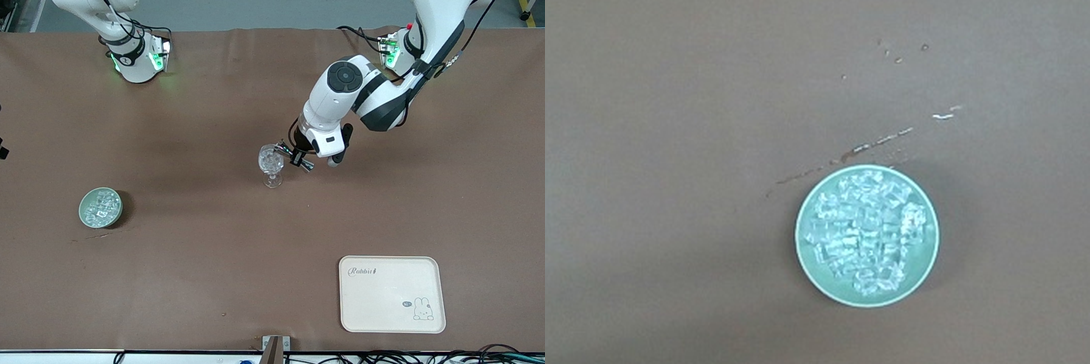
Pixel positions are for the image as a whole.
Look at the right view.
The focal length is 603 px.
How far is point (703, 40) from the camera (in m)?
0.60
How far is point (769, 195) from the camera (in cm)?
61.5
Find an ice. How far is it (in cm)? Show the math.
Pixel: (864, 235)
Opposite edges: (838, 278), (893, 179)
Size in the image = √((893 − 838)² + (278 − 179)²) = 113 px
Physical size ≈ 11.1 cm
Depth = focal length × physical size / size in the image = 603 × 11.1 / 113 = 59.2 cm
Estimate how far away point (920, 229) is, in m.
0.58
